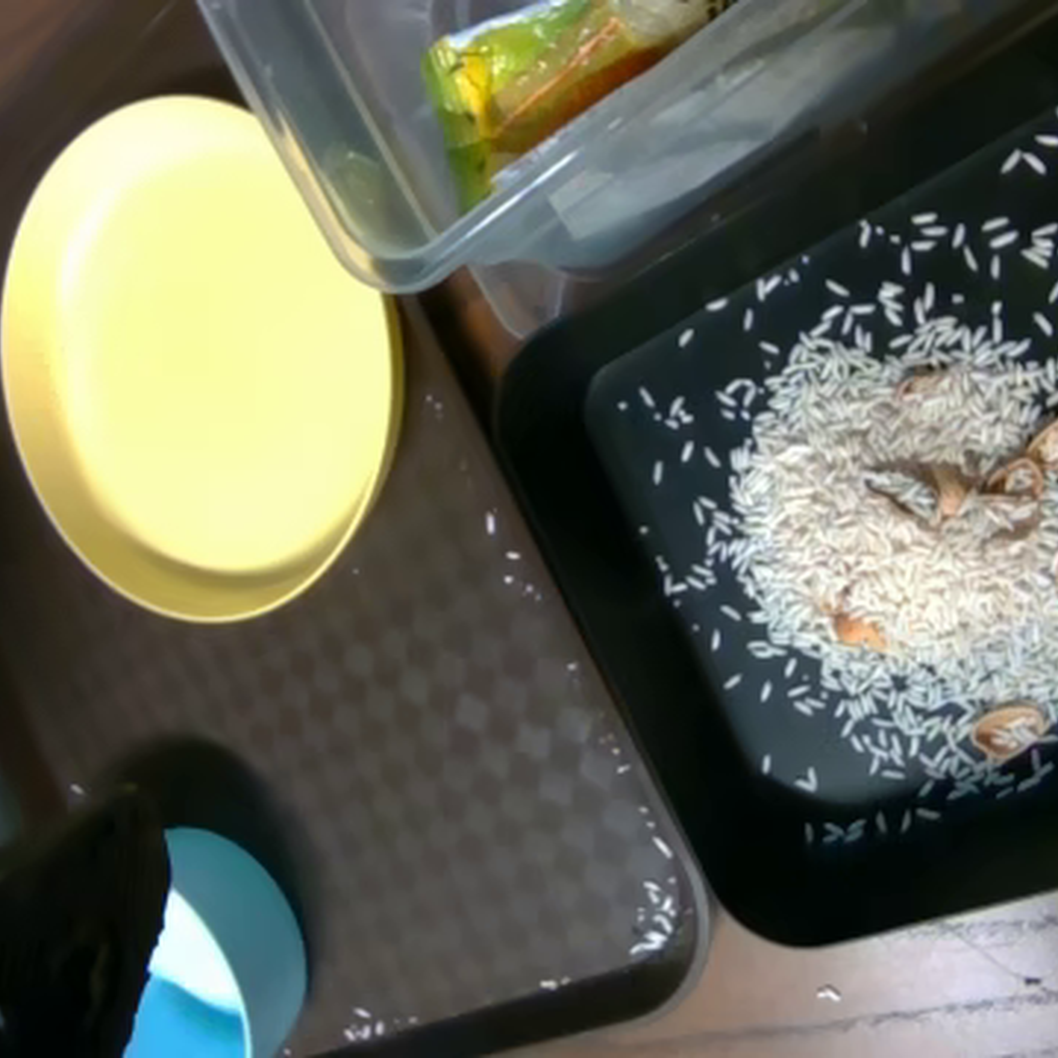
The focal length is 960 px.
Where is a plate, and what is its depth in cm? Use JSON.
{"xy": [210, 351], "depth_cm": 35.5}
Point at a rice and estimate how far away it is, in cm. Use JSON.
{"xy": [938, 580], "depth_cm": 26.7}
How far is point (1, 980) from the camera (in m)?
0.07
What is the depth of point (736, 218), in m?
0.27
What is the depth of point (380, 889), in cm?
36.6
